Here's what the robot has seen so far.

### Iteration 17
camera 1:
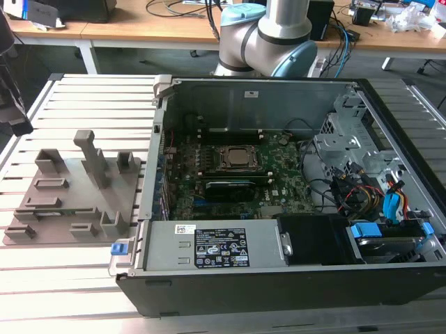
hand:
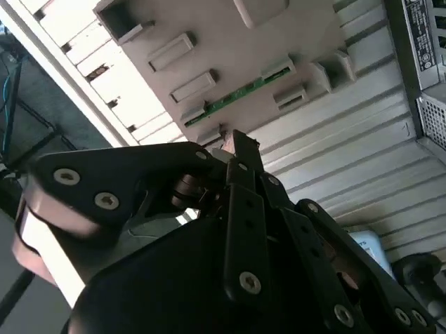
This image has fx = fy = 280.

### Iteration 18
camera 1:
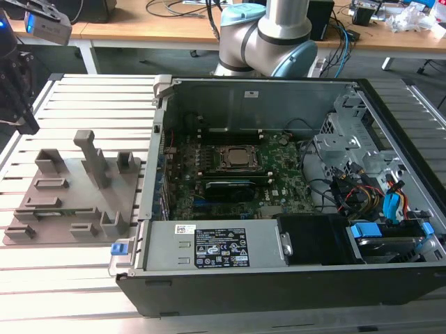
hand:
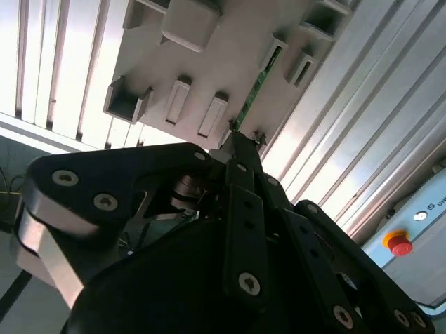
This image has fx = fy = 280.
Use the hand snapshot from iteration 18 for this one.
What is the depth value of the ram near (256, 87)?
I'd estimate 31.6 centimeters.
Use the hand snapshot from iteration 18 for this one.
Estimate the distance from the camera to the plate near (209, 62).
Estimated at 31.2 centimeters.
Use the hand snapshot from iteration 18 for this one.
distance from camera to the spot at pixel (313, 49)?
Somewhere near 30.3 centimeters.
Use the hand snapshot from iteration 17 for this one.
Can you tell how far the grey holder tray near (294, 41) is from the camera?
I'd say 30.1 centimeters.
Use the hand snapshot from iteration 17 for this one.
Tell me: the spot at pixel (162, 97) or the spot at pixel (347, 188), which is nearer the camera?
The spot at pixel (162, 97) is nearer.
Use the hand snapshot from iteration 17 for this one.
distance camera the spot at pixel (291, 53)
It's about 30.8 centimeters away.
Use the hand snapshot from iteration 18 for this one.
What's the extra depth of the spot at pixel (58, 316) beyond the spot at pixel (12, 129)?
99.9 centimeters behind.
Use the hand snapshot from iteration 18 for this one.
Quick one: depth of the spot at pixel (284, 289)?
The spot at pixel (284, 289) sits about 8.0 centimeters away.
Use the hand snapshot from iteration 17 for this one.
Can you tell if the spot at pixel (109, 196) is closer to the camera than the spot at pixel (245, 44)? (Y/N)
Y
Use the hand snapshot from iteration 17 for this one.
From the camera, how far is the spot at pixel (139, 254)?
It's 6.9 centimeters away.
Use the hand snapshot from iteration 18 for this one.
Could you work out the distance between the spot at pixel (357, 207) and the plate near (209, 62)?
About 30.6 centimeters.
